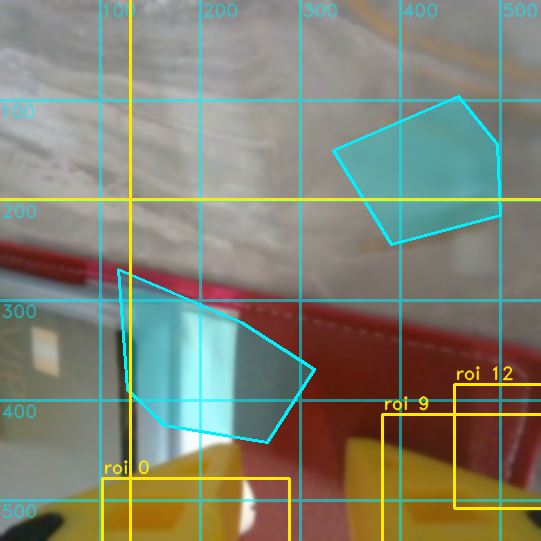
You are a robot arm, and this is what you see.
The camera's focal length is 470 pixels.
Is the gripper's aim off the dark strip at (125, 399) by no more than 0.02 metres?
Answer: No.
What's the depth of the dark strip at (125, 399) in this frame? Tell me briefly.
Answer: The dark strip at (125, 399) sits about 0.107 metres away.
